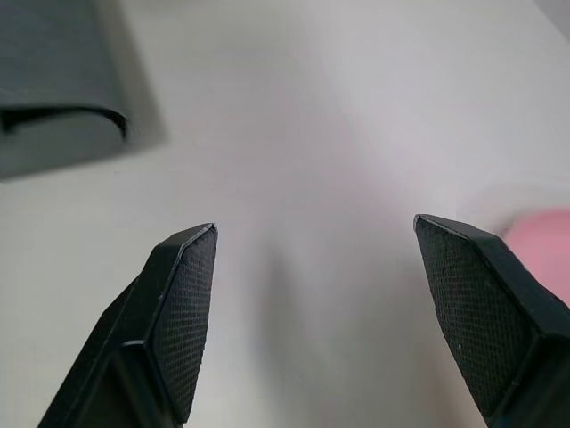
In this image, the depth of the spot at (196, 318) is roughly 3 inches.
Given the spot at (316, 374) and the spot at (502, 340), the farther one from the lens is the spot at (316, 374).
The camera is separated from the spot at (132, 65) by 8 inches.
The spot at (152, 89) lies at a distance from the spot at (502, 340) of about 8 inches.
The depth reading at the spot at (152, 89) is 8 inches.
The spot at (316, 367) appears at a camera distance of 6 inches.
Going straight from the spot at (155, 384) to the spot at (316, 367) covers 4 inches.
